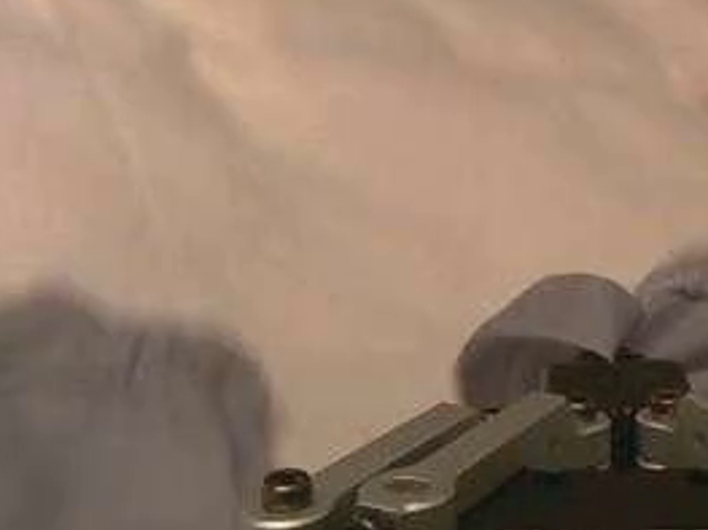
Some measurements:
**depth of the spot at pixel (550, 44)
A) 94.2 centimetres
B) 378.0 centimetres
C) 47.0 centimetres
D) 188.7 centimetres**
A)

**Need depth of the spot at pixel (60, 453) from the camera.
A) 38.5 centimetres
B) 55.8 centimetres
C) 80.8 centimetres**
A)

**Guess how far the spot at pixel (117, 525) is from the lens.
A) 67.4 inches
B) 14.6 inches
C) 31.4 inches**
B)

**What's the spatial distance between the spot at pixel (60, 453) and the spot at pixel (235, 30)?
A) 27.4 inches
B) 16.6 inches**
B)

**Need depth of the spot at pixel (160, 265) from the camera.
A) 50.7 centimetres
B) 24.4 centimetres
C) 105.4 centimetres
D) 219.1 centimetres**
A)

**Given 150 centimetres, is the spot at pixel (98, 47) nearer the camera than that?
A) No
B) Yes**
B)

